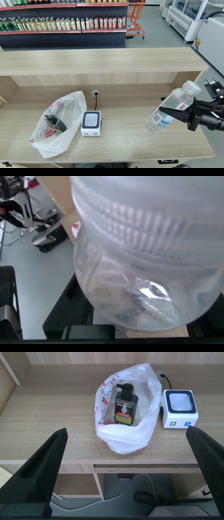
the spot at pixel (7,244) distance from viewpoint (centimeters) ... 269
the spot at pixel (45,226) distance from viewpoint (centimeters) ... 202
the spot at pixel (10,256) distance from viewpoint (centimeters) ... 240
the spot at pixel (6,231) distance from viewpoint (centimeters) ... 295
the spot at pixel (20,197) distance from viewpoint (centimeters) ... 171
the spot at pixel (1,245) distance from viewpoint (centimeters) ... 270
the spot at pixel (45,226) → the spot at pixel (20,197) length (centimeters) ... 42
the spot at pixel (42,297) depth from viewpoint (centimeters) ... 160
